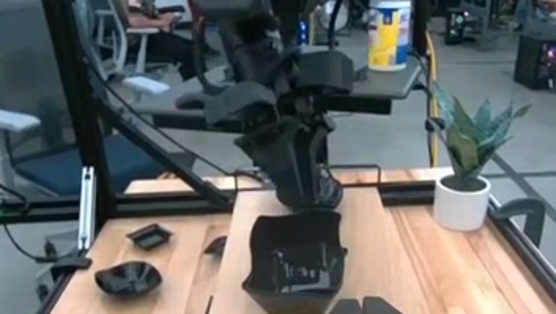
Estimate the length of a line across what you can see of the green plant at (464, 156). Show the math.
Actual size ≈ 14.1 cm
Edges: (456, 190), (476, 112)
Size in pixels = √((476 - 456)² + (190 - 112)²) = 81 px
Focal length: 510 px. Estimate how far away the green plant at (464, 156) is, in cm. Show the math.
Distance = focal length × actual size / size in pixels = 510 × 14.1 / 81 = 88.8 cm
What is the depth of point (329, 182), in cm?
66.3
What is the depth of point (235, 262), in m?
0.56
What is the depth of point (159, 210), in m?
0.97
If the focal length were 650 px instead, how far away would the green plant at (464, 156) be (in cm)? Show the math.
Distance = focal length × actual size / size in pixels = 650 × 14.1 / 81 = 113.1 cm
